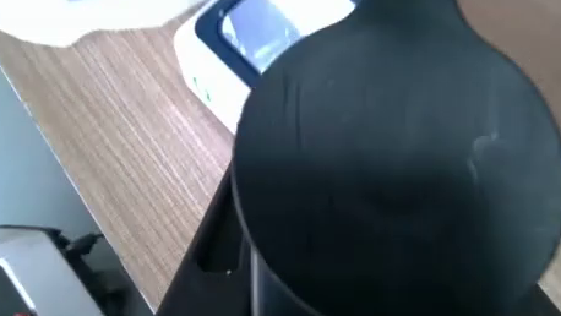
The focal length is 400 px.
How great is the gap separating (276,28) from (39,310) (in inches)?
30.20

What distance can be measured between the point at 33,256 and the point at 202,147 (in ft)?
2.225

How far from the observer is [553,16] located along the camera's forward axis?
28.6 centimetres

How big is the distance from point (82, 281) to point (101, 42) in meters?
0.632

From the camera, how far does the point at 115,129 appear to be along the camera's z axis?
282mm

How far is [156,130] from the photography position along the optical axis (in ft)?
0.916

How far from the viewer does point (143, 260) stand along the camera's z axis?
0.256 metres

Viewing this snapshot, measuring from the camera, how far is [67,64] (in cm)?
30.1

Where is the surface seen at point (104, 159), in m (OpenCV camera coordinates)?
(-0.119, 0.001, 0.277)

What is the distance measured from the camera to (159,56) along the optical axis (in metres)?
0.295

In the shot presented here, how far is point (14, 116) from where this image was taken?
1.120 meters

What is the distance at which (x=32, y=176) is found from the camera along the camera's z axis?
1.060m

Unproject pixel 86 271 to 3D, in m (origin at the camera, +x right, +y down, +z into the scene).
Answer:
(-0.390, 0.229, 0.813)

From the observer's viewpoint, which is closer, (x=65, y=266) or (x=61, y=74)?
(x=61, y=74)

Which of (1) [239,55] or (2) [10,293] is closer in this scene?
(1) [239,55]

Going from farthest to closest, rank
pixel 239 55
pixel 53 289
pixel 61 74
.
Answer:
pixel 53 289 > pixel 61 74 > pixel 239 55

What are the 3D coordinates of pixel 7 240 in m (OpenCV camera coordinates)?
(-0.526, 0.161, 0.786)

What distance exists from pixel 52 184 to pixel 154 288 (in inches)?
37.45

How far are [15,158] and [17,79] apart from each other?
929 mm

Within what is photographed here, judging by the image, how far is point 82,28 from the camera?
30.6 cm

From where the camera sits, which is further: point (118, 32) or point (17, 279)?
point (17, 279)

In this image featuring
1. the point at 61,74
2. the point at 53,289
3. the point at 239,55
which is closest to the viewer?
the point at 239,55

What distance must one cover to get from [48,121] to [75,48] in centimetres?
6.0
